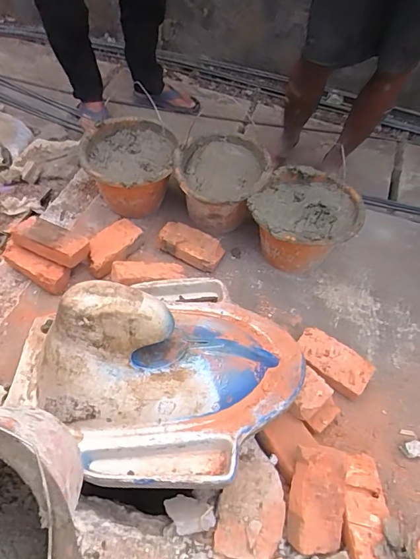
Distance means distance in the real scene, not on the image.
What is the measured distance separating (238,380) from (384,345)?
45.4 cm

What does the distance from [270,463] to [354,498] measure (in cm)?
14.9

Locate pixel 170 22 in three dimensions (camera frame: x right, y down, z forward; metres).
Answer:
(-0.182, -1.189, 1.893)

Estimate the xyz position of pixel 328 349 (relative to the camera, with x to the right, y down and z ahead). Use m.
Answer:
(0.251, 0.148, 0.868)

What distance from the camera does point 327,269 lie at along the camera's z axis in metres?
1.071

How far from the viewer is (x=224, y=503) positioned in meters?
0.679

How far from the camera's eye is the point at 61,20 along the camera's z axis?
1.214 m

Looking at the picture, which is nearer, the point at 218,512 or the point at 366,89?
the point at 218,512

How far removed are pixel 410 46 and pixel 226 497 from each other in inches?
44.32

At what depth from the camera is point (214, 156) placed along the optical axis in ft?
3.506

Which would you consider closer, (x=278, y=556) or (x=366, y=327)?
(x=278, y=556)

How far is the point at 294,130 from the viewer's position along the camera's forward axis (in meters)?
1.396

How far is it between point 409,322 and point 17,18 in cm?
237.3

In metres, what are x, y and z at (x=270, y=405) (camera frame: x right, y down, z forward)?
(0.099, 0.207, 0.672)

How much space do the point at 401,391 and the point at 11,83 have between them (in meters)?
1.916

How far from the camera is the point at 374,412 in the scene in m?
0.846

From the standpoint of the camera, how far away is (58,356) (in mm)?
610

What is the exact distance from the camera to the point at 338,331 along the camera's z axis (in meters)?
0.965

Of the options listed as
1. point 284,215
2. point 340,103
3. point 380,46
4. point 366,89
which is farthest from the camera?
point 340,103

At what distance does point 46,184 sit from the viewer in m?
1.233

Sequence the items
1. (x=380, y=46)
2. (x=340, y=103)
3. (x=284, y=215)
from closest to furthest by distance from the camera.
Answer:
(x=284, y=215) → (x=380, y=46) → (x=340, y=103)

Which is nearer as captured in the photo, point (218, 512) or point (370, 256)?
point (218, 512)

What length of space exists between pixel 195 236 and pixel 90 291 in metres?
0.488
